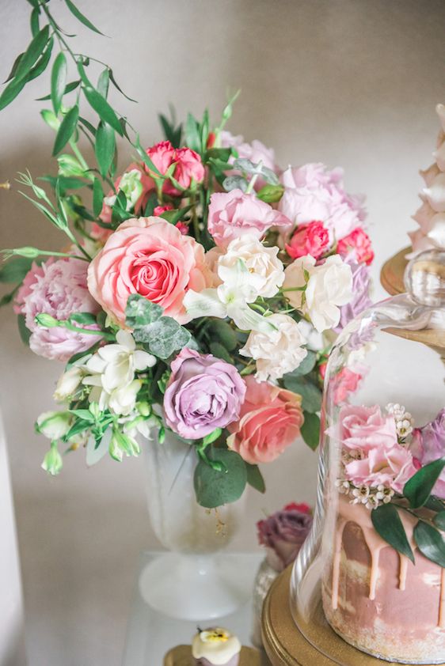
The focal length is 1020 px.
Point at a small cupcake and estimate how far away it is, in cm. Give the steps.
Position in the image: (215, 648)
Opposite edges: (192, 645), (240, 651)
Apparent size = sqrt((240 - 192)^2 + (651 - 645)^2) = 48 px
Physical size: about 3.9 cm
Distance = focal length * physical size / apparent size = 1020 * 3.9 / 48 = 82.9 cm
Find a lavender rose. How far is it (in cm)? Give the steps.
Position in the image: (202, 395)
Opposite edges: (187, 438), (214, 357)
Apparent size = sqrt((214 - 187)^2 + (438 - 357)^2) = 85 px
Physical size: about 6.7 cm
Distance = focal length * physical size / apparent size = 1020 * 6.7 / 85 = 80.4 cm
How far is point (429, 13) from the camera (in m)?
1.000
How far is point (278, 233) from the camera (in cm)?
87.1
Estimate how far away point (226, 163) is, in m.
0.854
